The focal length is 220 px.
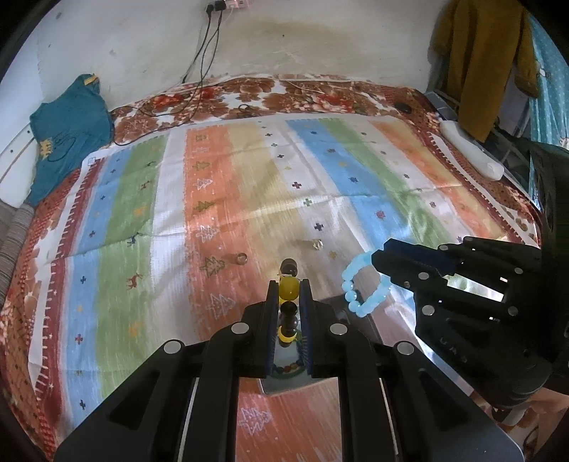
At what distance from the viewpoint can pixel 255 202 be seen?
1.345 feet

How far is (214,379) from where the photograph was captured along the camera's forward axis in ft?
0.166

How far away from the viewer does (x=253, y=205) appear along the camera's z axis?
0.405 m

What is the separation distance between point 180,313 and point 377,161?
586 mm

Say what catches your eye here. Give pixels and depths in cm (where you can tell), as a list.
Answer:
- teal garment [67,131]
- floral bedspread [220,96]: 70.9 cm
- mustard garment [480,63]
- striped cloth [248,184]: 44.2 cm

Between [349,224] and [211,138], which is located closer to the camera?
[349,224]

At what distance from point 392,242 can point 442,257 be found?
0.043 meters

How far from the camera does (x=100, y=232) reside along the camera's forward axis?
0.331m

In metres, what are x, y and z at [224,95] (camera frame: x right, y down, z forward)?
(-0.252, -0.547, 0.712)

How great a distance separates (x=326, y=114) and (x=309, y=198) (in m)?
0.490

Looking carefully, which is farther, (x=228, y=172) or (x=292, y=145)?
(x=292, y=145)

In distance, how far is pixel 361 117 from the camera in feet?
2.439

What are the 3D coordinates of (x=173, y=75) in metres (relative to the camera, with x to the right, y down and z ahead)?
(-0.495, -0.684, 0.654)

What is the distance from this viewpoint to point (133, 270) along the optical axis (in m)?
0.295

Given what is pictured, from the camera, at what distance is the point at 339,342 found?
70mm

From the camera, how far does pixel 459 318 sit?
0.075 metres

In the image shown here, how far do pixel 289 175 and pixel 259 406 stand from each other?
0.430 meters

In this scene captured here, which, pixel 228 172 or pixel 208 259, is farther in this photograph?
pixel 228 172
